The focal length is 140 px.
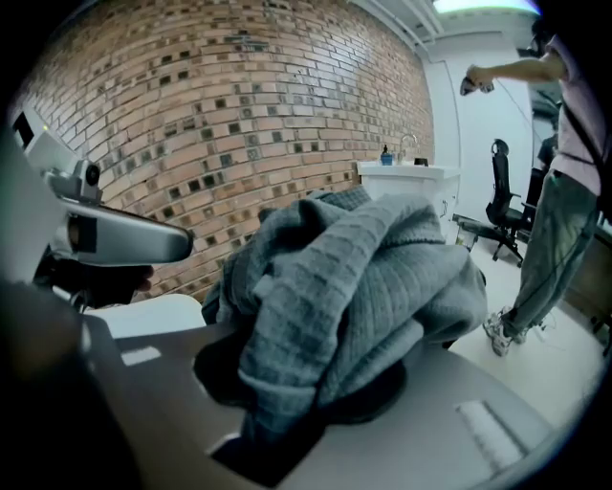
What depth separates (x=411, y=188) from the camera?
41.40 inches

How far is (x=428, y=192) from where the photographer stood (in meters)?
0.934

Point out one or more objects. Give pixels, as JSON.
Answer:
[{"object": "clothing", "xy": [354, 278]}]

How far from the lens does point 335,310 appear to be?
0.051 metres
